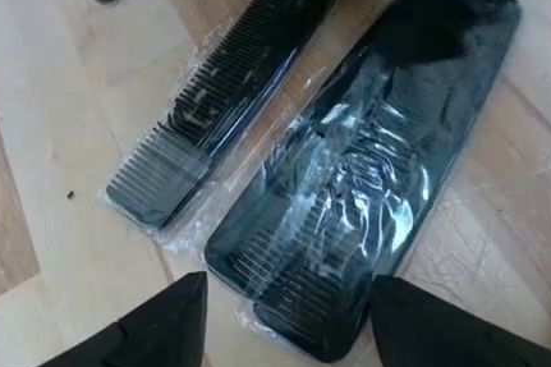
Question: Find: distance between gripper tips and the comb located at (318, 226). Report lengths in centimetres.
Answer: I'd put it at 2.2 centimetres.

